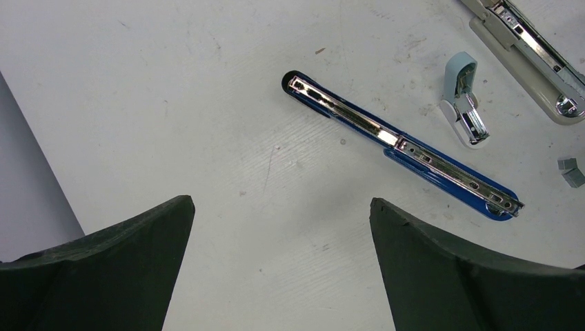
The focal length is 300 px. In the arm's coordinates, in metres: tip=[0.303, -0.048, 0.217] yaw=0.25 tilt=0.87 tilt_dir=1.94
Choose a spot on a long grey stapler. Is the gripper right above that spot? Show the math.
Long grey stapler: pixel (551, 81)
Going straight down, the gripper lands at: (312, 180)
Offset right in the image ≈ 0.240 m
Offset up in the image ≈ 0.104 m
Image right, in the arm's axes = (cos(yaw), sin(yaw)) = (cos(0.25), sin(0.25)) = (0.969, 0.247)
Image up, in the arm's axes = (-sin(yaw), cos(yaw)) = (-0.247, 0.969)
Move = offset right × image right + offset up × image up = 0.240 × (0.969, 0.247) + 0.104 × (-0.247, 0.969) = (0.207, 0.160) m
New position = tip + move = (0.303, -0.048) + (0.207, 0.160) = (0.510, 0.112) m
Length of the move = √(0.207² + 0.160²) = 0.262 m
Lined up (within 0.02 m)? 0.262 ≥ 0.02, so no
